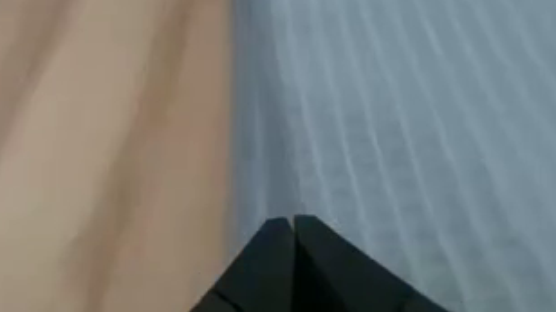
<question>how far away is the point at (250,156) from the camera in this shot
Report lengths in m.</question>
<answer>It's 0.150 m away.</answer>
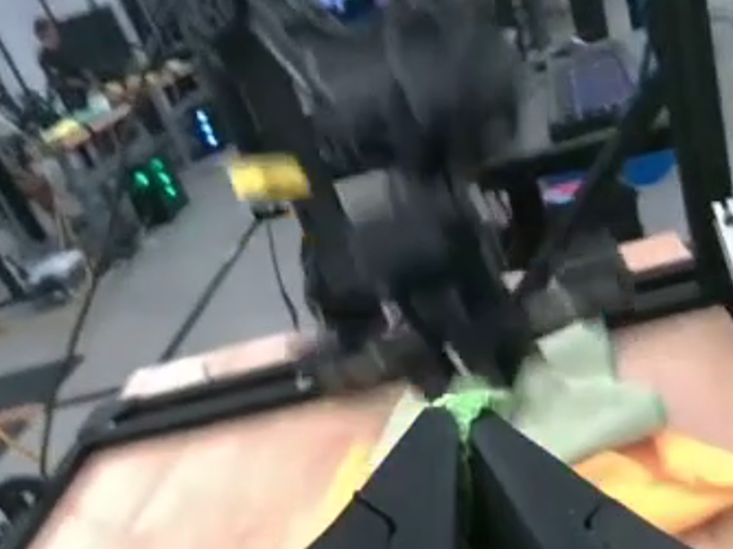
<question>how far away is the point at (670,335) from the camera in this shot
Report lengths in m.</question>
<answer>It's 0.655 m away.</answer>
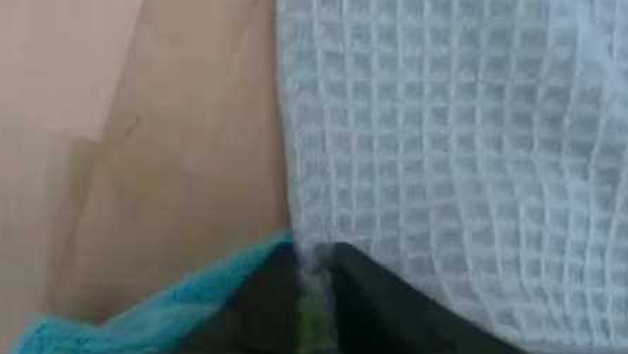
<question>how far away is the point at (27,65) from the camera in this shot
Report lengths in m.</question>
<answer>It's 0.094 m away.</answer>
